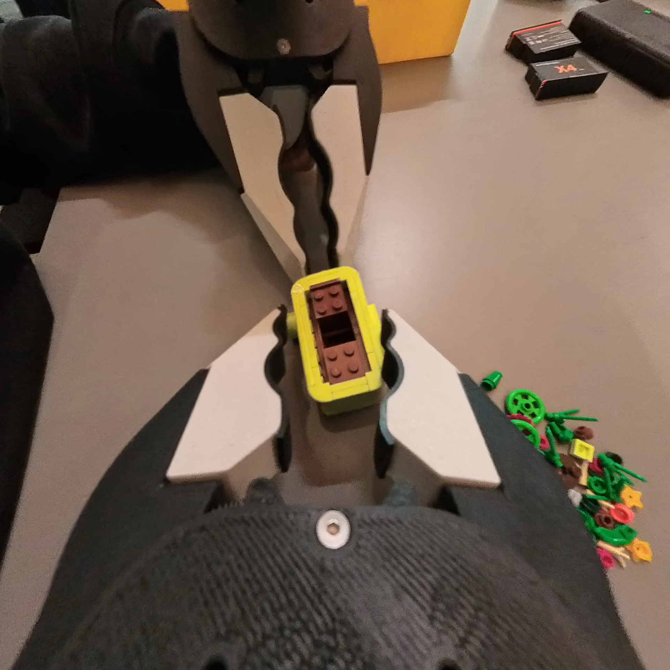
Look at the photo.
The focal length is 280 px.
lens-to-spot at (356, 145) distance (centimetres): 14.5
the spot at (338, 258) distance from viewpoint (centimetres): 15.6
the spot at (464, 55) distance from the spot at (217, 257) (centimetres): 33.9
